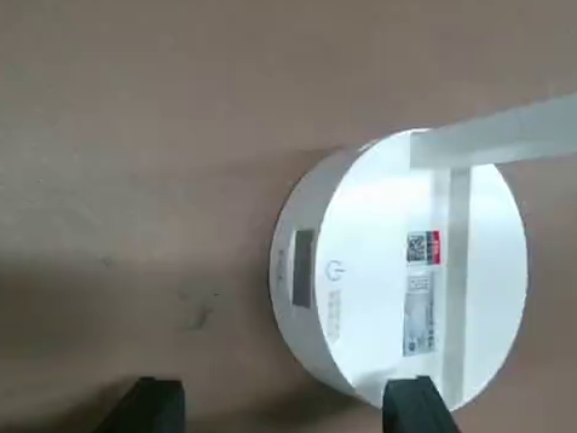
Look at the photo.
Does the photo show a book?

No

Point to a lamp.

x=404, y=264

Estimate the distance from the camera to the spot at x=16, y=138.

About 15.4 centimeters

